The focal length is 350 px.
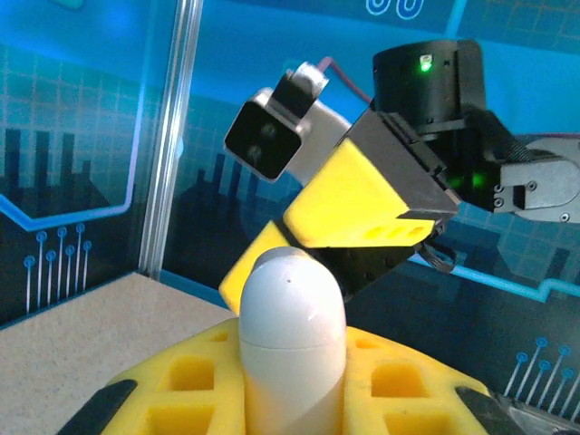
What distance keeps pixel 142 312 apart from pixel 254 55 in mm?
538

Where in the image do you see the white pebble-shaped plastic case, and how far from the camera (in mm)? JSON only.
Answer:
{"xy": [292, 340], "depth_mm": 61}

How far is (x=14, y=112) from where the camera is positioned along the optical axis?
48.0 cm

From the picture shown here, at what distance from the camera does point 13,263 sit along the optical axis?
53.9cm

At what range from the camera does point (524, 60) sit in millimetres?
564

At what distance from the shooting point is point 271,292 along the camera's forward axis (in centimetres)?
6.5

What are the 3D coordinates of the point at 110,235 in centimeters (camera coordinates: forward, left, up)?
(71.5, 36.6, -3.7)

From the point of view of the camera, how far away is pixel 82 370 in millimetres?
484

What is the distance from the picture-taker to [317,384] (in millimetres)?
62

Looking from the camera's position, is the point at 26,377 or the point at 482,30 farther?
the point at 482,30

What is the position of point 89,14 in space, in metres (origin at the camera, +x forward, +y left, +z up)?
(0.539, 0.310, 0.313)

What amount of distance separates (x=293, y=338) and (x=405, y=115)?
0.208 metres

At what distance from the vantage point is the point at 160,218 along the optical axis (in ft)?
2.643

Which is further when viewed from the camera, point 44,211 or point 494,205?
point 44,211

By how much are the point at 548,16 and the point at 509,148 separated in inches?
19.44

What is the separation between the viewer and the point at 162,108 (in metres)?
0.743

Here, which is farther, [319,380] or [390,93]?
[390,93]

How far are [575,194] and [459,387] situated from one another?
22.3cm
